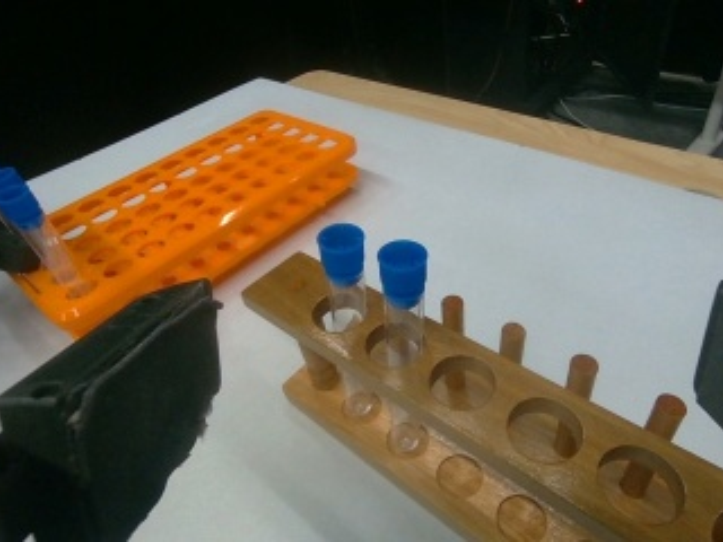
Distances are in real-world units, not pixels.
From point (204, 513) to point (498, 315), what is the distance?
0.190 m

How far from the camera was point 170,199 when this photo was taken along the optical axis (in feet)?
1.240

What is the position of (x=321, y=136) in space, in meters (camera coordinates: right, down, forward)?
(-0.032, -0.111, 0.409)

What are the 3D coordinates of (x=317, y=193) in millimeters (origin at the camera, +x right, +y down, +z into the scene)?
(-34, -62, 394)

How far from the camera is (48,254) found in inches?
10.94

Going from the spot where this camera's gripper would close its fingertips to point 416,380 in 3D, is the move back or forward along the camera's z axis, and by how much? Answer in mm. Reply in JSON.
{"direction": "forward", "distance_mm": 58}

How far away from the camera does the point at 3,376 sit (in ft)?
1.077

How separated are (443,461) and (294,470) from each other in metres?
0.075

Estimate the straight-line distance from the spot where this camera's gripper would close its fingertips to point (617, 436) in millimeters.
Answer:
78

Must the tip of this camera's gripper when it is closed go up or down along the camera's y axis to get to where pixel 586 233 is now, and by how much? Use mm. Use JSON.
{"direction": "up", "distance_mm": 33}

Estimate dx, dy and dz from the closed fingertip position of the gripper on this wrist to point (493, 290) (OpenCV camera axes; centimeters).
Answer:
(6.7, 0.6, 20.2)

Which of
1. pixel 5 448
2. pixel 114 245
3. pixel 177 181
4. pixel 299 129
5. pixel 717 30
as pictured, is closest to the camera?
pixel 5 448

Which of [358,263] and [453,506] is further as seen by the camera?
[453,506]

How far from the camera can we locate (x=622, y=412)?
0.235m

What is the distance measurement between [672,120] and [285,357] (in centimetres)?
187.6

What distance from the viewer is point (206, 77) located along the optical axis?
133.3 centimetres

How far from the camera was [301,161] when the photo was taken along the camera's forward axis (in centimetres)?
39.5

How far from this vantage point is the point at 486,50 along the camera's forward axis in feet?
4.852

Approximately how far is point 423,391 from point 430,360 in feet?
0.043

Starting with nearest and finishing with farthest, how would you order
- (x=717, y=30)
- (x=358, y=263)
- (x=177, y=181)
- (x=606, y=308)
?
1. (x=358, y=263)
2. (x=606, y=308)
3. (x=177, y=181)
4. (x=717, y=30)

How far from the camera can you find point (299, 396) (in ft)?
0.853

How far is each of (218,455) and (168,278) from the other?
0.129 meters

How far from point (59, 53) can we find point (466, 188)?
1.027 m

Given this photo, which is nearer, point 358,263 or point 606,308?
point 358,263

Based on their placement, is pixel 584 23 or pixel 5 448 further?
pixel 584 23

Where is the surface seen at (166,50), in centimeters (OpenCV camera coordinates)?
(-46.9, -53.3, 122.7)

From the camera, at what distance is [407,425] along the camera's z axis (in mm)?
232
